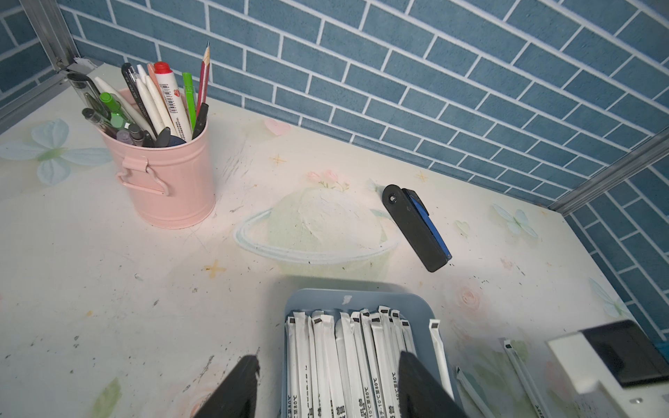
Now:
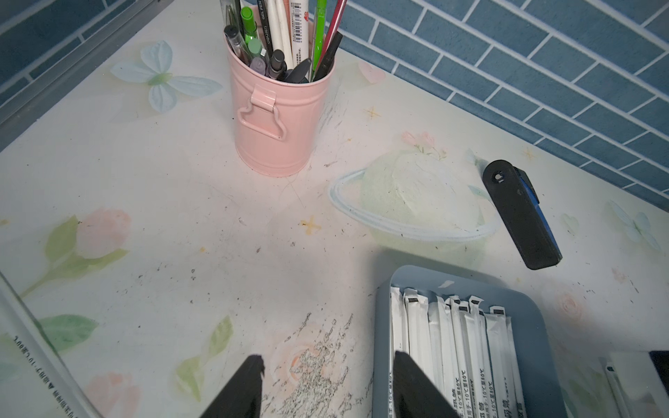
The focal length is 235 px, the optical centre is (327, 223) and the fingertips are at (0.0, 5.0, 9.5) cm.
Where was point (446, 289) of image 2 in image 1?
[350, 304]
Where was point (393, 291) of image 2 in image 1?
[297, 316]
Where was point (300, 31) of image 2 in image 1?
[173, 104]
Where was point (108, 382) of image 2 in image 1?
out of view
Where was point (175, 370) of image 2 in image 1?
out of view
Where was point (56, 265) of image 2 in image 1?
out of view
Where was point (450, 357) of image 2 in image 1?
[356, 368]
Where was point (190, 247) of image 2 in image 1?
[75, 313]
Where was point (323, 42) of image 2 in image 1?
[195, 111]
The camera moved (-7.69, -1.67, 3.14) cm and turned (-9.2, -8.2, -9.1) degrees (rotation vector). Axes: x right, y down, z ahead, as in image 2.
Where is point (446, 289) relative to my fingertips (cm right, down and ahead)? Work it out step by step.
In image 1: (350, 304)
Lens distortion: small
With the camera's turn undone = (350, 304) rotated by (9.2, 8.2, 9.1) degrees = (373, 270)
Parallax in x = 373 - 446 = -73 px
Pixels from centre = 373 - 327 = 46 px
Depth = (focal length * move right - pixels from centre * move ahead) / parallax = (235 * (-7.69) - 46 * 3.14) / (-73) = (-1807.15 - 144.44) / (-73) = -1951.59 / (-73) = 26.7 cm
Right of the camera: about 13.7 cm
Down from the camera: about 7.0 cm
Offset = (right, down, depth) - fingertips = (13.7, 7.0, 26.7) - (0.0, 5.0, 9.5) = (13.7, 2.0, 17.2) cm
Would closing now pinch that exact spot? no
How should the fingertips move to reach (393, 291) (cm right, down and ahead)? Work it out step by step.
In image 1: (297, 316)
Lens distortion: small
With the camera's turn undone = (297, 316) rotated by (9.2, 8.2, 9.1) degrees = (321, 271)
Parallax in x = 321 - 393 = -72 px
Pixels from centre = 321 - 327 = -6 px
Depth = (focal length * move right - pixels from centre * move ahead) / parallax = (235 * (-7.69) - (-6) * 3.14) / (-72) = (-1807.15 - (-18.84)) / (-72) = -1788.31 / (-72) = 24.8 cm
Right of the camera: about 7.0 cm
Down from the camera: about 6.7 cm
Offset = (right, down, depth) - fingertips = (7.0, 6.7, 24.8) - (0.0, 5.0, 9.5) = (7.0, 1.7, 15.3) cm
Would closing now pinch that exact spot? no
